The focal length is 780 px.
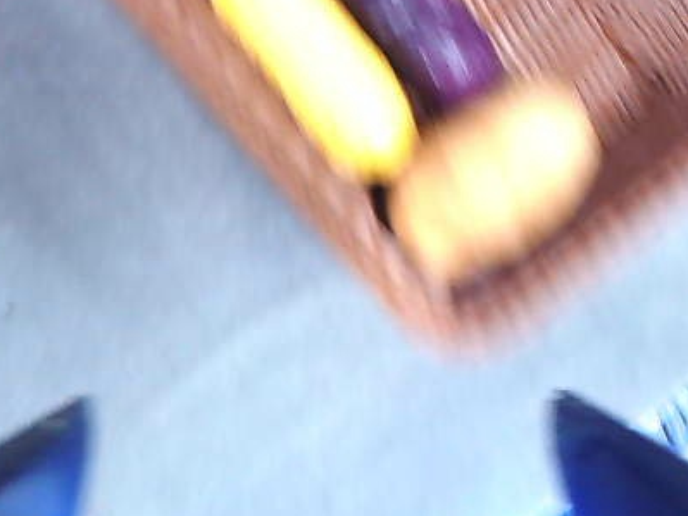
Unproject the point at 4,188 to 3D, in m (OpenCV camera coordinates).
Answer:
(-0.175, -0.036, 0.401)

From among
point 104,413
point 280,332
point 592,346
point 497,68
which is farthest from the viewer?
point 592,346

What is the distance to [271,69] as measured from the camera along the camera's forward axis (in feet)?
1.14

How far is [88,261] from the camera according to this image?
404 mm

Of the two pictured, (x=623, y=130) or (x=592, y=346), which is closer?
(x=623, y=130)

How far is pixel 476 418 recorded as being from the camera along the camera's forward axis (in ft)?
1.42

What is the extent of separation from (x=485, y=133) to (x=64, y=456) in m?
0.26

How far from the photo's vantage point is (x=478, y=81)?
1.106 feet

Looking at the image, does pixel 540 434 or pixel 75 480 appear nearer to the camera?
pixel 75 480

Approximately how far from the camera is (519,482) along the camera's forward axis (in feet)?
1.42

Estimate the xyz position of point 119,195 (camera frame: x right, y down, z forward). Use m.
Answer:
(-0.119, -0.033, 0.413)

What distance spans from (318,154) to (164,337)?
0.434ft

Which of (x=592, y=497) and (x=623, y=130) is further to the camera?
(x=623, y=130)

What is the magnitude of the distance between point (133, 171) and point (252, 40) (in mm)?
112

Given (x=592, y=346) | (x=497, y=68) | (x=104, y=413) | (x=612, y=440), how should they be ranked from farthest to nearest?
(x=592, y=346), (x=104, y=413), (x=497, y=68), (x=612, y=440)

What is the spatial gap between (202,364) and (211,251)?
0.06 meters

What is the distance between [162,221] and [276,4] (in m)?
0.14

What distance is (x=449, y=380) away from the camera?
0.43 m

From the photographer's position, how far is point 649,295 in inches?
18.33

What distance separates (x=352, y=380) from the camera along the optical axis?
42.2cm

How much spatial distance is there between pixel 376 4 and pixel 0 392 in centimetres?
25.9

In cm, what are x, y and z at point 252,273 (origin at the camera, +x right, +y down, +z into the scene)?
(-4.9, 0.8, 42.0)

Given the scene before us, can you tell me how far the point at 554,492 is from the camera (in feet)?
1.43
